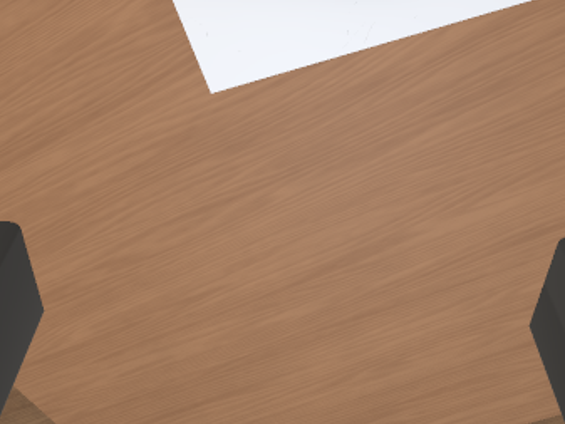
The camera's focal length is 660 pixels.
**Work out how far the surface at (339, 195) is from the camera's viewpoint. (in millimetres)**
442 millimetres

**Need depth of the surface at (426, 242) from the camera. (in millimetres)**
462 millimetres

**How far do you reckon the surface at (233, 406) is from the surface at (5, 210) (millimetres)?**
253 millimetres

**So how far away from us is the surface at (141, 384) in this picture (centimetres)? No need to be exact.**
56 centimetres

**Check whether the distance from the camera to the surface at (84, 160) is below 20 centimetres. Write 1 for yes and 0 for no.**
0

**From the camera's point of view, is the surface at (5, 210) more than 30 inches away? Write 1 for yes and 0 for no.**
0

